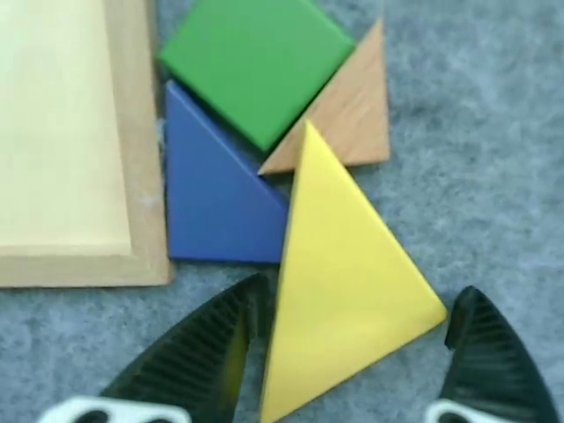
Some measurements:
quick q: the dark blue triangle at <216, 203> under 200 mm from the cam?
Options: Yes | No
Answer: Yes
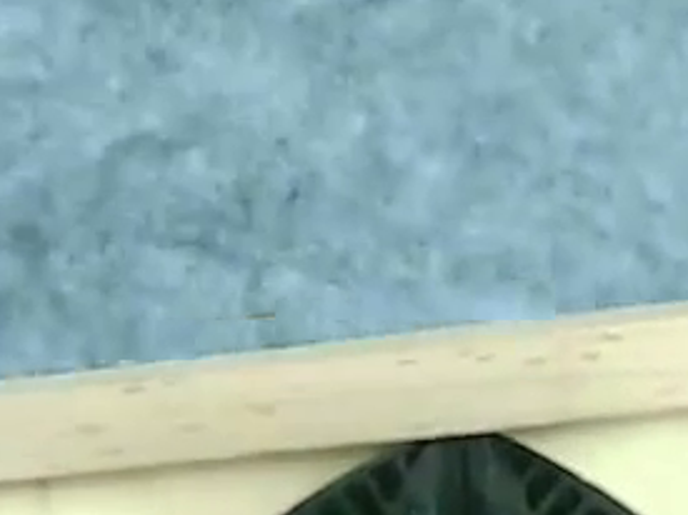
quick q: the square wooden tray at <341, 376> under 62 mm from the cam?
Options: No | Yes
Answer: No
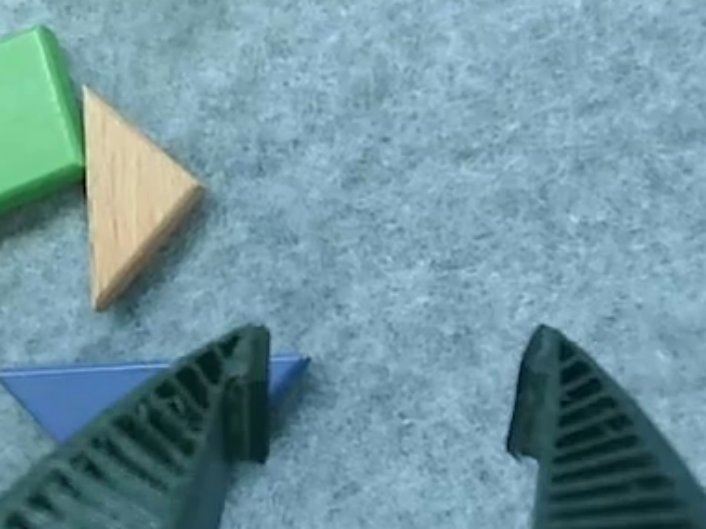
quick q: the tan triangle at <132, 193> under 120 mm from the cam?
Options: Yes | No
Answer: No
